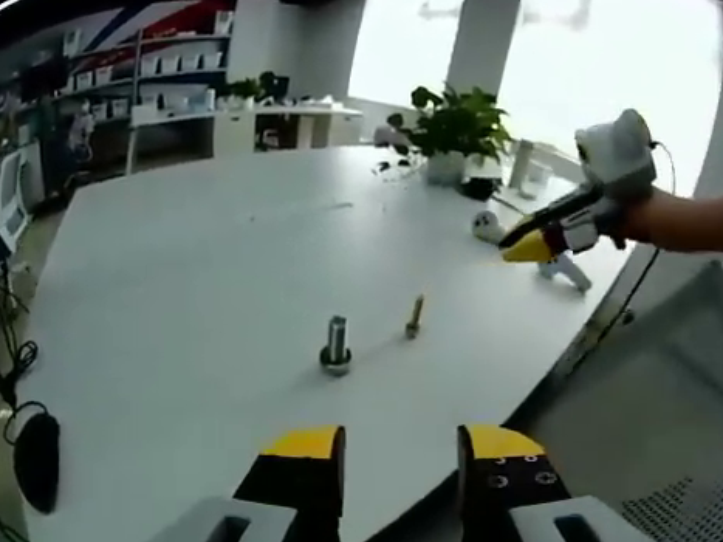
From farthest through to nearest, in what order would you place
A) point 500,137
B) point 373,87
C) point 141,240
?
point 373,87 > point 500,137 > point 141,240

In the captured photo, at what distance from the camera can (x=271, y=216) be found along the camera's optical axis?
2.294 feet

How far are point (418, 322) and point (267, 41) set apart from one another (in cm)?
552.7

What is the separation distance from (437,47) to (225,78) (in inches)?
126.26

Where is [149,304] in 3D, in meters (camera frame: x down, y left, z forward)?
(0.045, 0.314, 0.408)

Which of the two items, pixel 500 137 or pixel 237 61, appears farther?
pixel 237 61

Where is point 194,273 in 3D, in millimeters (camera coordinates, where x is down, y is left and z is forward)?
(2, 274, 487)

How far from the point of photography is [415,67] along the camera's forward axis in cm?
317.3

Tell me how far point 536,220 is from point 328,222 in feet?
1.535

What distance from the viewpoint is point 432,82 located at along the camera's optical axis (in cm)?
306.6

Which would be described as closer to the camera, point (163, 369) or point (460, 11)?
point (163, 369)

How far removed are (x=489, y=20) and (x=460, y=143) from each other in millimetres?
2525

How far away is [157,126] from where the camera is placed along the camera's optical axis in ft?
12.326

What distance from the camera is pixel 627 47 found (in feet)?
4.610

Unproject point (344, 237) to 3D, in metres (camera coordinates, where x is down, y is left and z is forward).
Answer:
(-0.065, 0.034, 0.643)

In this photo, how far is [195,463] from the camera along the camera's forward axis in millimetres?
238

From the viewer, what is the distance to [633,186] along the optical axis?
0.219 metres

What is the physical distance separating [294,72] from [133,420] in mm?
5726

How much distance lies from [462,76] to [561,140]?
3.966 ft

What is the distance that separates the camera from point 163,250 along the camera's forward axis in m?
0.532

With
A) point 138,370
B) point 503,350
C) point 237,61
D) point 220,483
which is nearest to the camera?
point 220,483

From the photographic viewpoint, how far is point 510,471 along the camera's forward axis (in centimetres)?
7.1

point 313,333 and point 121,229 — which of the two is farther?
point 121,229
